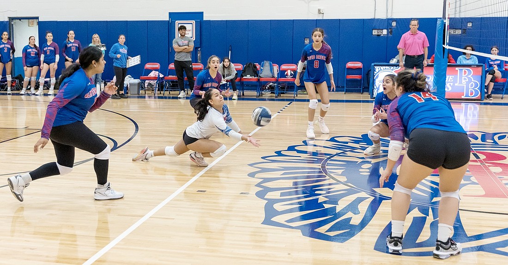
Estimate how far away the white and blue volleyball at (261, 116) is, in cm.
615.6
